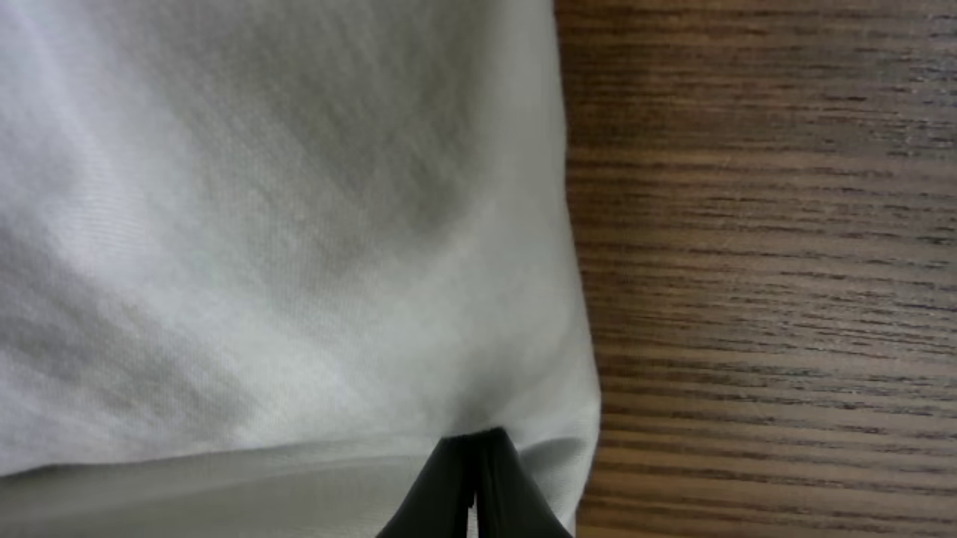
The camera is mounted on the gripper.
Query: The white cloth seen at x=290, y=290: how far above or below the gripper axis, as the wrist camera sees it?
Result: up by 32 mm
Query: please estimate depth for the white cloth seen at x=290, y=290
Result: approximately 85 mm
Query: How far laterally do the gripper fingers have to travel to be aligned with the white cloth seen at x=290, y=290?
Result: left by 32 mm
